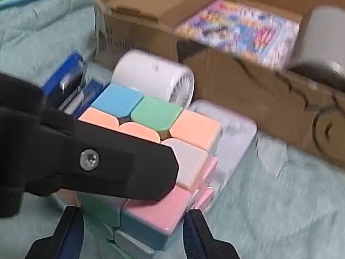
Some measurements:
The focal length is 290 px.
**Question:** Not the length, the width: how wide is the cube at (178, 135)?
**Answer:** 2.0 centimetres

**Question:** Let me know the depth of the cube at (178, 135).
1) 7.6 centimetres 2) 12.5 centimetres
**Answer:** 2

